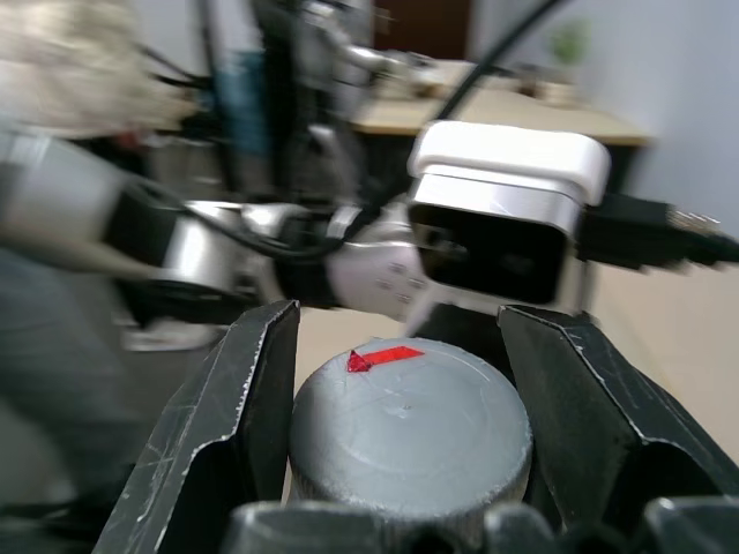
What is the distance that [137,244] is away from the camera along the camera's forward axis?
0.251m

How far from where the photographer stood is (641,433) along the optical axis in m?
0.059

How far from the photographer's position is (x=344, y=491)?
7.3 cm

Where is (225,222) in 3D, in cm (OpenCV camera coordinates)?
(-8.0, -3.2, 26.7)

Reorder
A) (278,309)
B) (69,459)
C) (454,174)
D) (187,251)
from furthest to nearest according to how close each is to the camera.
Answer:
(69,459) > (187,251) > (454,174) > (278,309)

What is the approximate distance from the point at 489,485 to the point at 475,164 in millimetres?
81

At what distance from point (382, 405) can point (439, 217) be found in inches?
2.26

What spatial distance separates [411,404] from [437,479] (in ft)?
0.051

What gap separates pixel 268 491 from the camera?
2.68 inches

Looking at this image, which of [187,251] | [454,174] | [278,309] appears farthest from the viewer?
[187,251]

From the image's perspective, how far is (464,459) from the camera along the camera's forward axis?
0.077 m

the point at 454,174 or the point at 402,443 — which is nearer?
the point at 402,443

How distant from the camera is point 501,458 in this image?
77 millimetres

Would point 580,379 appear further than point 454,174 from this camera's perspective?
No

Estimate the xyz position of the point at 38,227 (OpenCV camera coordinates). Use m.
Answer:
(-0.163, -0.025, 0.227)

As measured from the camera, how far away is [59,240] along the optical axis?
0.233 meters

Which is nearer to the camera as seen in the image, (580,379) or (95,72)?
(580,379)

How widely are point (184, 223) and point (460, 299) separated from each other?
0.179 metres

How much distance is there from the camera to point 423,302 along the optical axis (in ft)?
0.577

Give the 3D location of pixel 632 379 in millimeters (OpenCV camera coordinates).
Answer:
(39, 15, 66)

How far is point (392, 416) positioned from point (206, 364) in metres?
0.035

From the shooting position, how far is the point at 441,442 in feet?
0.261

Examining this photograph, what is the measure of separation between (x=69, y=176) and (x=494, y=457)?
246mm
